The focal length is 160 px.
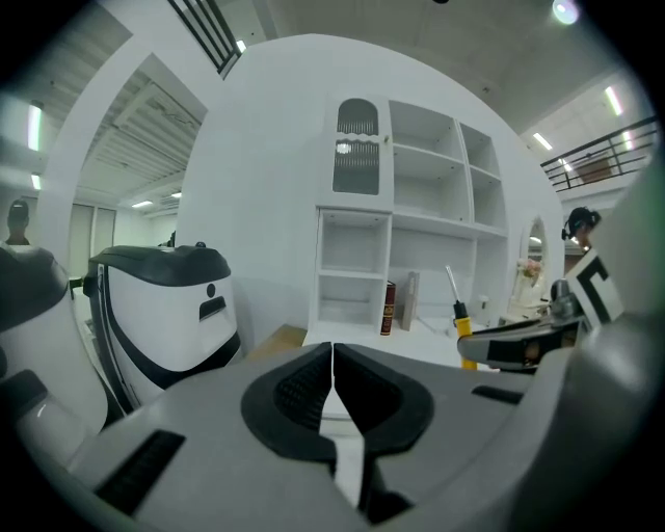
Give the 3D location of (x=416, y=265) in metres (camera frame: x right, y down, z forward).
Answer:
(0.477, -0.007, 0.820)

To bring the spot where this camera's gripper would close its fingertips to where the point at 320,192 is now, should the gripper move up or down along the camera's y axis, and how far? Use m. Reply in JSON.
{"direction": "up", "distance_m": 0.336}

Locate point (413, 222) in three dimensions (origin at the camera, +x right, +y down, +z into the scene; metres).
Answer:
(0.377, -0.202, 0.663)

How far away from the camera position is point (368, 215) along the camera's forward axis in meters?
0.59

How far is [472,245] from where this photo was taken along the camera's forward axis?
79.9 cm

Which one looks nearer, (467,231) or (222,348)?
(222,348)

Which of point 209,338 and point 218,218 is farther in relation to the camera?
point 218,218

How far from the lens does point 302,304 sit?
0.87 m

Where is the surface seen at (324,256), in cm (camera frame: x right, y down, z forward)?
(-3.4, -5.6, 82.2)

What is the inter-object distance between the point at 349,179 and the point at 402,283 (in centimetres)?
60.3

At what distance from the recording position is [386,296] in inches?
23.99

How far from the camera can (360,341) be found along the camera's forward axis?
1.868 feet

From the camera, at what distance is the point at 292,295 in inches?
34.25

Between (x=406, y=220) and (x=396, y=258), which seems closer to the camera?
(x=406, y=220)

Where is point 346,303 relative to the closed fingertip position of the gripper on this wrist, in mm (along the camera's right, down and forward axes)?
(75, 148, 722)

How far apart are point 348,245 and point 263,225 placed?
0.50m

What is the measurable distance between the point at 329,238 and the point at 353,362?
76.2 centimetres

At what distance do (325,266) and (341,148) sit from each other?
561 mm

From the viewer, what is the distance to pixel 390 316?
618 mm

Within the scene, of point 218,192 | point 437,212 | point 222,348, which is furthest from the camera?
point 218,192

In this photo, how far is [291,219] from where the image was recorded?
33.32 inches

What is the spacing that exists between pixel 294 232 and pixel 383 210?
0.50 metres

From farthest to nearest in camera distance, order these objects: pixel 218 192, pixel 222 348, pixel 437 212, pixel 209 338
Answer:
pixel 218 192
pixel 437 212
pixel 222 348
pixel 209 338

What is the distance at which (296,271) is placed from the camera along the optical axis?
0.86 m

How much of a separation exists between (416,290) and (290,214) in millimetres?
762

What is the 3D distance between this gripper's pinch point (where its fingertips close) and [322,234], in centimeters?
55.7

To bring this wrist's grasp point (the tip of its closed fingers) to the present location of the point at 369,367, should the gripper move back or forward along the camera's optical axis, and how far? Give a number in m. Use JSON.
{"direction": "back", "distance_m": 0.038}
